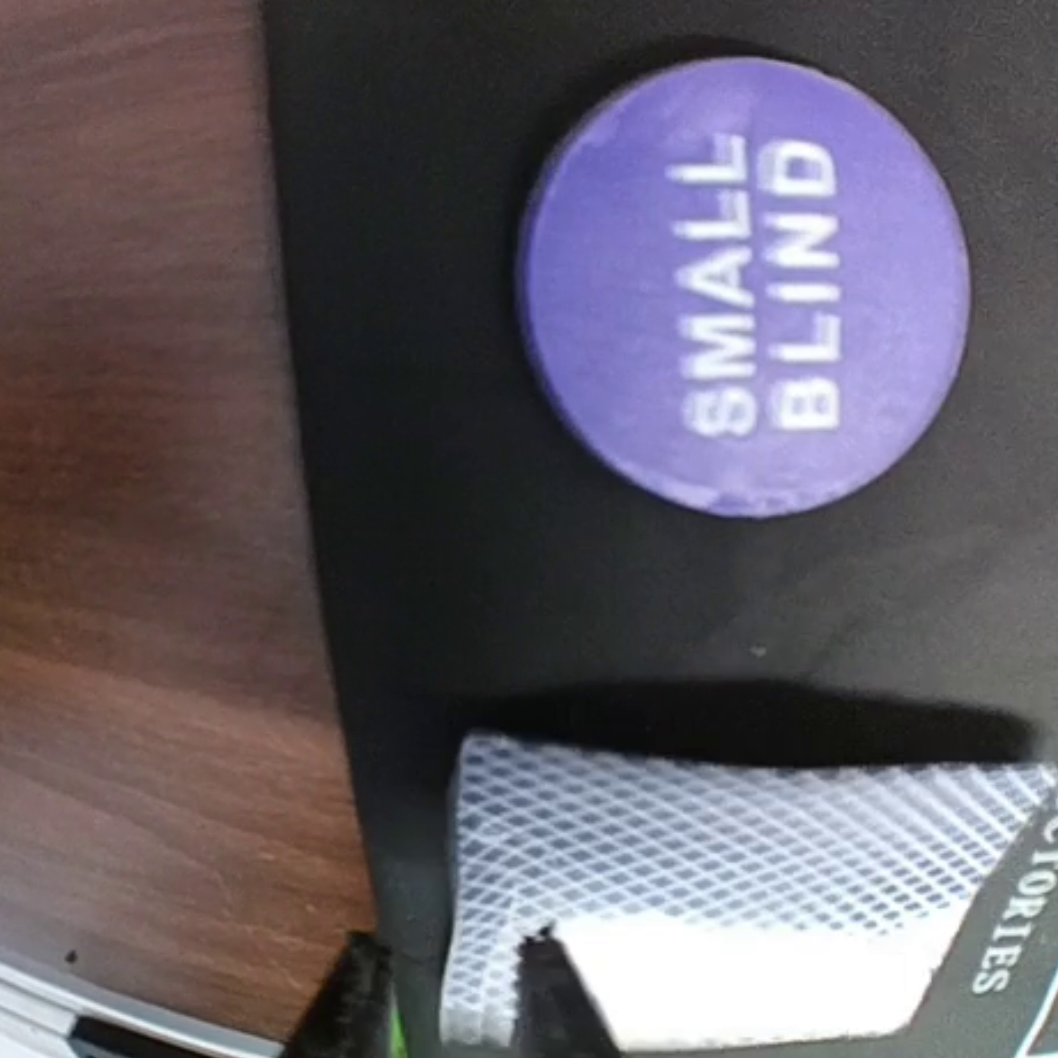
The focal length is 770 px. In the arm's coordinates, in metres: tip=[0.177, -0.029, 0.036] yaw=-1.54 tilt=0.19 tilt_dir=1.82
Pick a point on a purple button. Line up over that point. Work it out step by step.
Purple button: pixel (744, 256)
Going straight down, the gripper lands at: (470, 902)
Gap right in the image ≈ 0.026 m
Gap up in the image ≈ 0.085 m
Image right, in the arm's axes = (cos(yaw), sin(yaw)) = (cos(-1.54), sin(-1.54)) = (0.031, -1.000)
Image up, in the arm's axes = (-sin(yaw), cos(yaw)) = (1.000, 0.031)
Move = gap right × image right + gap up × image up = 0.026 × (0.031, -1.000) + 0.085 × (1.000, 0.031) = (0.086, -0.023) m
Target = tip + move = (0.177, -0.029) + (0.086, -0.023) = (0.263, -0.052) m
Distance to move = √(0.086² + (-0.023)²) = 0.089 m
Lined up to begin with (within 0.02 m)? 0.089 ≥ 0.02, so no
